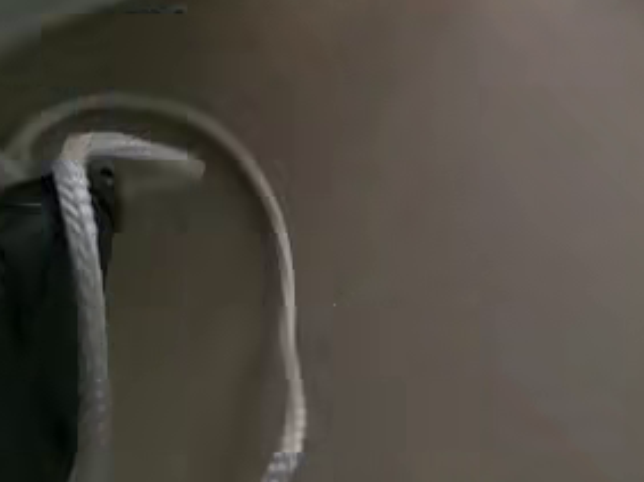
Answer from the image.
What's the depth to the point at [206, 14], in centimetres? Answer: about 16.5 cm
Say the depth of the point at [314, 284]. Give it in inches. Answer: about 5.4 in
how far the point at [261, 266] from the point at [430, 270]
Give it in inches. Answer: about 1.0 in
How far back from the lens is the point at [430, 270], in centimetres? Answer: about 14.2 cm
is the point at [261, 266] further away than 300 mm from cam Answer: nope
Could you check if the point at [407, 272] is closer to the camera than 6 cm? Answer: nope
